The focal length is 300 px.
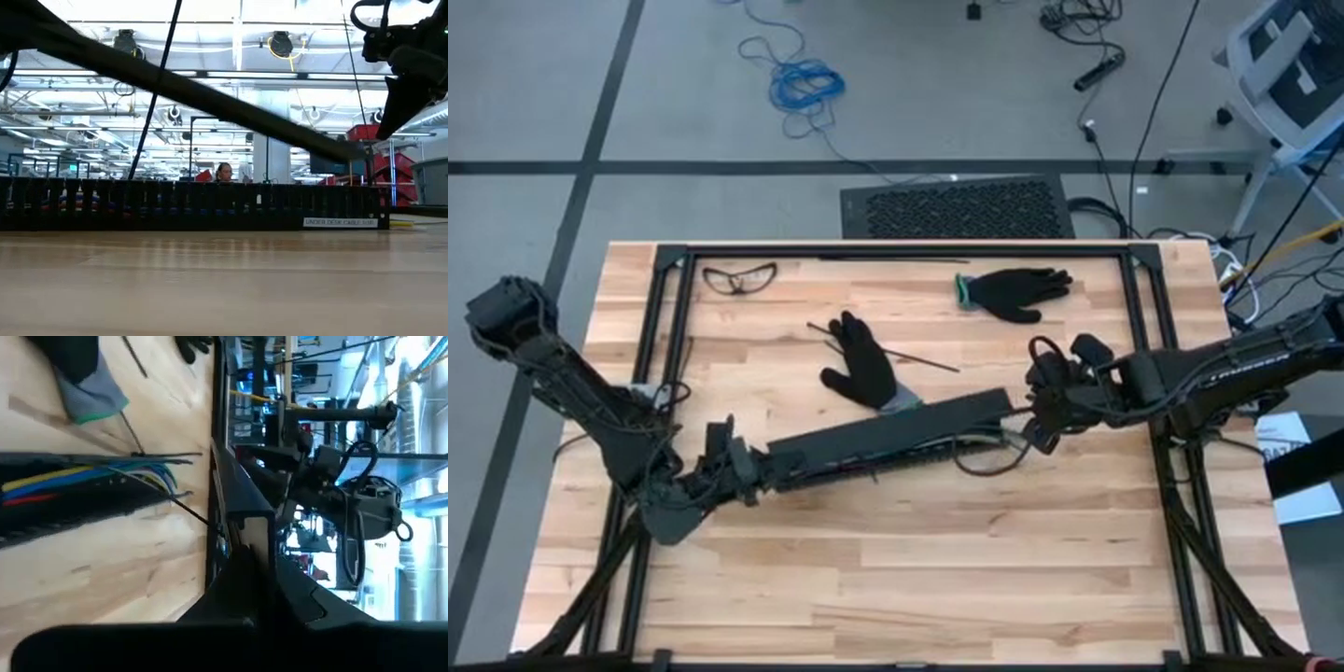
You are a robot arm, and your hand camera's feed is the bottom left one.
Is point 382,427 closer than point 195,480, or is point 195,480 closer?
point 195,480

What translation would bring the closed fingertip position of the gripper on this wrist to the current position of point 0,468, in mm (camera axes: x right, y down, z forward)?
(-159, -44, 91)

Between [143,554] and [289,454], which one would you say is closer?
[143,554]

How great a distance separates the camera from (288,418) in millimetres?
1103

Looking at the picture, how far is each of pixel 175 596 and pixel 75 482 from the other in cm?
30.9

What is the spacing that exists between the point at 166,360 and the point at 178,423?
10.1 centimetres

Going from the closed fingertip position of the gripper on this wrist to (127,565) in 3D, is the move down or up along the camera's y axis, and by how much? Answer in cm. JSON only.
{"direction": "down", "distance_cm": 5.3}

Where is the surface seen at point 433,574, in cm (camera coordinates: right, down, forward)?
(259.5, 87.3, 364.4)

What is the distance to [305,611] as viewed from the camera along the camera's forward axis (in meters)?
0.06

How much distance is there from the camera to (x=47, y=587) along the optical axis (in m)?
0.24

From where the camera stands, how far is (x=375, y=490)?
0.44m

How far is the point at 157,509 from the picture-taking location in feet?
1.46

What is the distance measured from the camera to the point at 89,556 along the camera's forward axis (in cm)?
29.5

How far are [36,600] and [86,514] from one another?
0.272ft

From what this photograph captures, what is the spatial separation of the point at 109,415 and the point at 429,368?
5133 millimetres

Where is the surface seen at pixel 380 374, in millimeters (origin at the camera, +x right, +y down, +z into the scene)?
(2335, -1944, 4444)

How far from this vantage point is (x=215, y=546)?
705 mm

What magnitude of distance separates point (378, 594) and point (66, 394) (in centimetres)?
466.9

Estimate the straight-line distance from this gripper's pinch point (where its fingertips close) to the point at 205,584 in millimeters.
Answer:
612

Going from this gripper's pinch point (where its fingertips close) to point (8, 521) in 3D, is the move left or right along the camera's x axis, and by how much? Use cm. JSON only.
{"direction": "left", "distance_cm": 15.8}

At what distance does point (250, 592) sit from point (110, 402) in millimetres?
265

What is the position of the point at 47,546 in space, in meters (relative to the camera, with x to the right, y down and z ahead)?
(-0.141, 0.034, 0.243)

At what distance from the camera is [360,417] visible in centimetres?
109.0

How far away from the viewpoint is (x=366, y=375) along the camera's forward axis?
4.48 metres

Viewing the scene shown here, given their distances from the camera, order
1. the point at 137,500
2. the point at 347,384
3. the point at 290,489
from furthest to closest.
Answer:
the point at 347,384
the point at 290,489
the point at 137,500

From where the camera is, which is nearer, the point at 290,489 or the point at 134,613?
the point at 134,613

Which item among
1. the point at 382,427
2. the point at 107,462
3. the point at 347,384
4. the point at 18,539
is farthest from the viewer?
the point at 347,384
